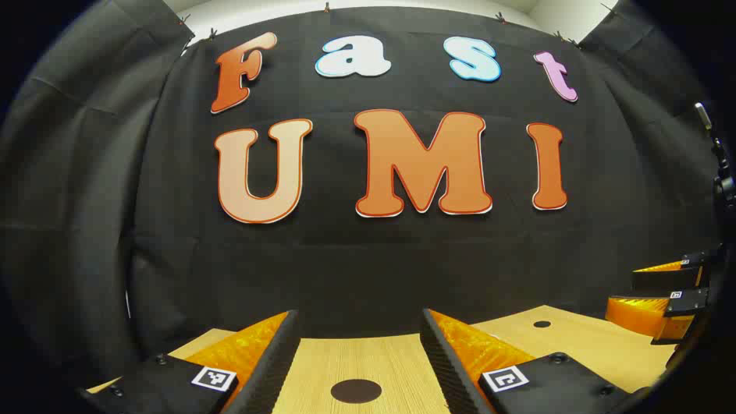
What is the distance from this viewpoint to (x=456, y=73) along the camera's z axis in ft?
2.45

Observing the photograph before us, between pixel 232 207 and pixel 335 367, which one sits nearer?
pixel 335 367

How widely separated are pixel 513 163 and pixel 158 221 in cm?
120.5

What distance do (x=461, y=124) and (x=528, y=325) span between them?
2.415 feet

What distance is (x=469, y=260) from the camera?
0.73 m

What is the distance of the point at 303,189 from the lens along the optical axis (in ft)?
2.36

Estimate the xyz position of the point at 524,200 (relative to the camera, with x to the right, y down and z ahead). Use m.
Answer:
(0.511, -0.025, 0.699)

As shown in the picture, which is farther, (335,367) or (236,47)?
(236,47)

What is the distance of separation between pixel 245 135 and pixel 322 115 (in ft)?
0.87

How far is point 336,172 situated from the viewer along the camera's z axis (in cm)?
72.8

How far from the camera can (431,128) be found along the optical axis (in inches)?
29.46

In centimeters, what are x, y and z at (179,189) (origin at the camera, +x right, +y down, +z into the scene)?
(-64.4, -7.0, 67.9)

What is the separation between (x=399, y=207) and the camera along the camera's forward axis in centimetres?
72.8

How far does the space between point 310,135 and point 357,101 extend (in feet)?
0.65

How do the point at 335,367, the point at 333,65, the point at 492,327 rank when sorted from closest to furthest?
the point at 335,367 → the point at 492,327 → the point at 333,65

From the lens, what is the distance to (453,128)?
73.3 centimetres

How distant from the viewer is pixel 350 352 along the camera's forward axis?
530mm

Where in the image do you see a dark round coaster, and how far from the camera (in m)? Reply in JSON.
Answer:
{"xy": [355, 391], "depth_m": 0.332}
